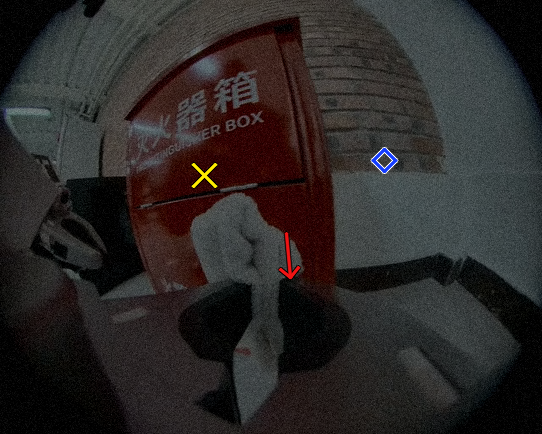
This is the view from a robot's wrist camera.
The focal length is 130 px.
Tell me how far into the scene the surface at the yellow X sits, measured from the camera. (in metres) 0.120 meters
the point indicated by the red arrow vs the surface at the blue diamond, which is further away the surface at the blue diamond
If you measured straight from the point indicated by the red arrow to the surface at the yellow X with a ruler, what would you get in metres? 0.124 meters
